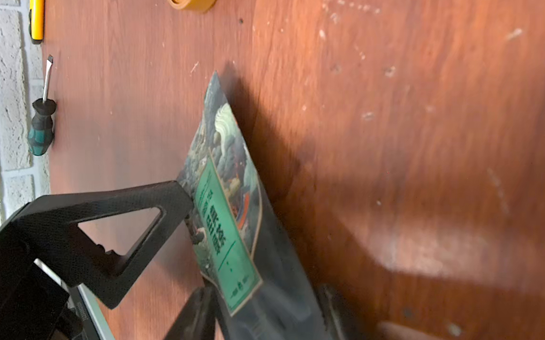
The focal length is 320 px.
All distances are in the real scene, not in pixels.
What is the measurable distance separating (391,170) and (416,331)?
3.6 cm

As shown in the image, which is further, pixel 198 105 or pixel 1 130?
pixel 1 130

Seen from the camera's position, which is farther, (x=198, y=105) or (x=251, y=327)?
(x=198, y=105)

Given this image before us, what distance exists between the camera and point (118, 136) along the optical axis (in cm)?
23.0

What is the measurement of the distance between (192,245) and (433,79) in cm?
12.9

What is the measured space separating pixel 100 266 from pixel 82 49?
0.204m

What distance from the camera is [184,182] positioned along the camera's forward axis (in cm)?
15.2

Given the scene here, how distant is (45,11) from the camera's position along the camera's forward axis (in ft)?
1.362

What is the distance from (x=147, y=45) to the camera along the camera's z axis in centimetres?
17.5

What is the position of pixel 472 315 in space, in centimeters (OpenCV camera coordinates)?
(4.2, 2.8, 7.2)

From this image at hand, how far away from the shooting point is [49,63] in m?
0.364

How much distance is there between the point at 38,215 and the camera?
153 millimetres

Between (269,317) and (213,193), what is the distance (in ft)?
0.152

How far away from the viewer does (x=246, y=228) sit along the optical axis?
0.363ft

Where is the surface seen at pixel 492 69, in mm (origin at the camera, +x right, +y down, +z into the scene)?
(42, -18, 61)

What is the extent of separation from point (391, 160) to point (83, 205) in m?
0.139

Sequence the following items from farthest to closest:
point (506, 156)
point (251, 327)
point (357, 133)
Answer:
point (251, 327) → point (357, 133) → point (506, 156)

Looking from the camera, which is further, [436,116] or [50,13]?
[50,13]

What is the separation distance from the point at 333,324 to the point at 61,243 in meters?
0.141

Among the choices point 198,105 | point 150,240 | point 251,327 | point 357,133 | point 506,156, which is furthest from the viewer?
point 150,240

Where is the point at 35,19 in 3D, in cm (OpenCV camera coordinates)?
(-33.4, -19.8, 42.1)

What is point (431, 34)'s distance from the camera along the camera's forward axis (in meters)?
0.067

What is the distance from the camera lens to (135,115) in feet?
0.659
